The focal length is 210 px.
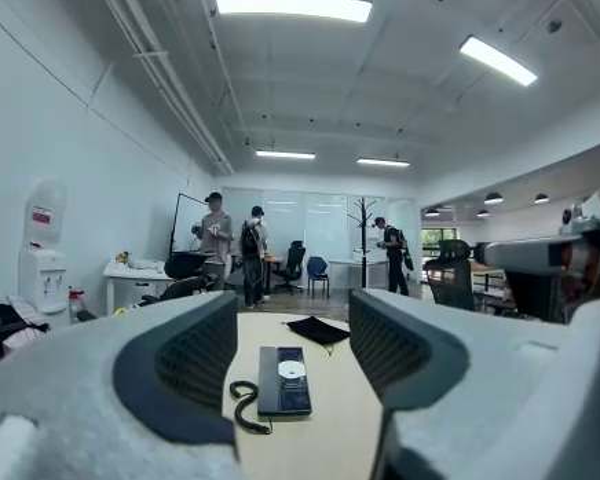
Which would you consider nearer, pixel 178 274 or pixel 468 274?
pixel 178 274

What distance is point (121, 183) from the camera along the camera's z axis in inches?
73.42

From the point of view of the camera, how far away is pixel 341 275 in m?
4.971

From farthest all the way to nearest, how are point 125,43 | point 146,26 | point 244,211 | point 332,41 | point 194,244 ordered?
point 244,211 → point 194,244 → point 332,41 → point 125,43 → point 146,26

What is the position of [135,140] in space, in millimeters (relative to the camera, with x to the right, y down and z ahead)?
(-2020, -1103, 1926)

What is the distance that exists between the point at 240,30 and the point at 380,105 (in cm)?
288.8

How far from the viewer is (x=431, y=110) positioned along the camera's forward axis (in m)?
3.307

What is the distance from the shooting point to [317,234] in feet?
16.550

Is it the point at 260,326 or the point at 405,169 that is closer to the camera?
the point at 260,326

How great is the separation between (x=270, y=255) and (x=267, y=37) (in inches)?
166.63

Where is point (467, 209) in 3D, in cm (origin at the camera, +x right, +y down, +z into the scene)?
(495.4, -67.0, 519.3)

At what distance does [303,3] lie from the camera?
34.69 inches

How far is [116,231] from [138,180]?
71.2cm

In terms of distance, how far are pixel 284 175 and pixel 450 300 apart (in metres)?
4.476

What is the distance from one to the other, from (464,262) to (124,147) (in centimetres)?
362.6

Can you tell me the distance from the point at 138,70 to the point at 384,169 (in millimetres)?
5729

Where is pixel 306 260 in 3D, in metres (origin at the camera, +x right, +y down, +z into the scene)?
(0.145, 0.494, 4.994)

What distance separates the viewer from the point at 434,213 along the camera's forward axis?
17.905 ft

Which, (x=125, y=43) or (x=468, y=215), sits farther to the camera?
(x=468, y=215)

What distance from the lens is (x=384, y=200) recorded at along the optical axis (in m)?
5.307

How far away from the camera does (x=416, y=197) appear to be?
5384 millimetres

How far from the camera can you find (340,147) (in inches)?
202.74

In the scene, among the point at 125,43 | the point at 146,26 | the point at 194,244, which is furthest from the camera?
the point at 194,244
